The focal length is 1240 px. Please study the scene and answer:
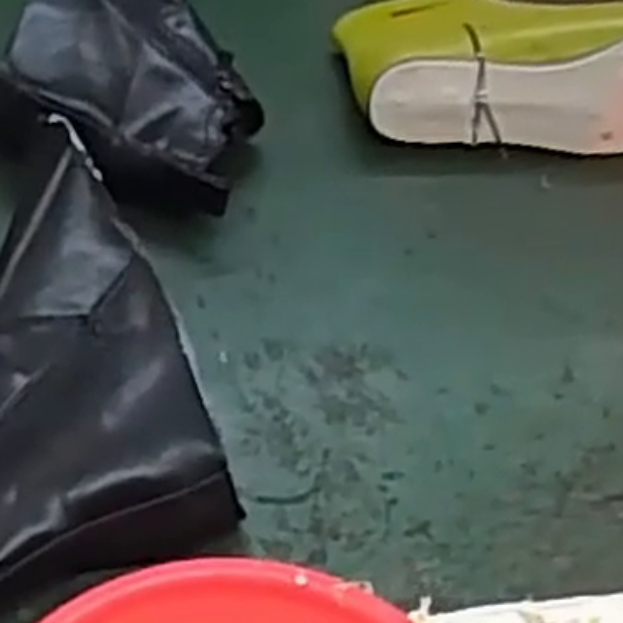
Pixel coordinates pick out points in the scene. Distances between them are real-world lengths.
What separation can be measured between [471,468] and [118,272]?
19.8 centimetres

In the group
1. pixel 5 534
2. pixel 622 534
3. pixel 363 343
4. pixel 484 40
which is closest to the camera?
pixel 5 534

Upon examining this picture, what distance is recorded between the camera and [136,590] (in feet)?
1.418

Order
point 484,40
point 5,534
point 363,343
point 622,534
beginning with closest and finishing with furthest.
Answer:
point 5,534 → point 622,534 → point 363,343 → point 484,40

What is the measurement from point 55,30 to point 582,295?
1.093ft

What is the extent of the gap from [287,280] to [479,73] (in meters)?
0.174

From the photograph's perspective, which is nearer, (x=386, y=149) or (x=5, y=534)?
(x=5, y=534)

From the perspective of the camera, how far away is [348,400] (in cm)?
63.4

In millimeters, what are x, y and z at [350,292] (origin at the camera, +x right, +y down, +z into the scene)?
(21, -10, 687)

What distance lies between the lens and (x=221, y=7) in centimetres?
85.2

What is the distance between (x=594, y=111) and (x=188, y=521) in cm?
37.0

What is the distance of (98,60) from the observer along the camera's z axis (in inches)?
27.99

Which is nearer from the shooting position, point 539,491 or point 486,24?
point 539,491

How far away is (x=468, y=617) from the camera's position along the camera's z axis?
52.8 cm

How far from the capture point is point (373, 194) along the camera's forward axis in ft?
2.441

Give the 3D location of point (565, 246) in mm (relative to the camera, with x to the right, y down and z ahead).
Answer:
(146, -37, 727)

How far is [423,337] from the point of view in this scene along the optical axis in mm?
669

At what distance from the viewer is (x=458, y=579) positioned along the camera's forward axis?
0.568m

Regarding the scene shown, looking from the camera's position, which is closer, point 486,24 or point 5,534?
point 5,534

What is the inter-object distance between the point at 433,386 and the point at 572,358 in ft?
0.263

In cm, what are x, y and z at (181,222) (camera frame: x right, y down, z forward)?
(-7.4, -5.0, 70.6)

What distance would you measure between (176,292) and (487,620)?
0.255 m

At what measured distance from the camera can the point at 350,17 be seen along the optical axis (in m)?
0.813
